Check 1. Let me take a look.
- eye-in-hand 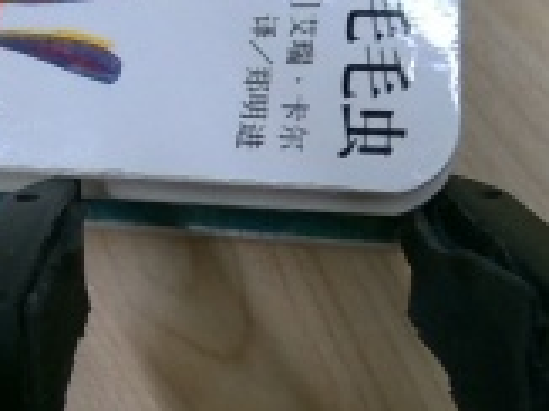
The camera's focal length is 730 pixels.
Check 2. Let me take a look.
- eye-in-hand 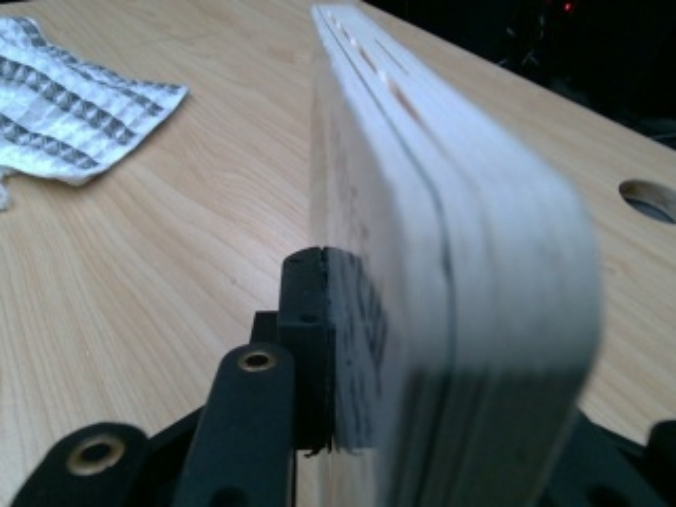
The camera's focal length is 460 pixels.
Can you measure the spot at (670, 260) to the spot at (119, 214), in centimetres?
about 32.6 cm
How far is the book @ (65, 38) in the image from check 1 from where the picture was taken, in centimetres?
about 9.5 cm
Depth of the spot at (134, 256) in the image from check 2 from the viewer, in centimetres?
about 23.3 cm
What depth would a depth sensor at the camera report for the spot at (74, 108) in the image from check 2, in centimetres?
about 28.7 cm
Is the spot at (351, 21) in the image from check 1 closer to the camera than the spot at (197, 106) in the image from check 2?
yes
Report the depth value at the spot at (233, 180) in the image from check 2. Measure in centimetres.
about 28.8 cm
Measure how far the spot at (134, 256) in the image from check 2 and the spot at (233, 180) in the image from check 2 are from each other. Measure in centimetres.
about 8.3 cm
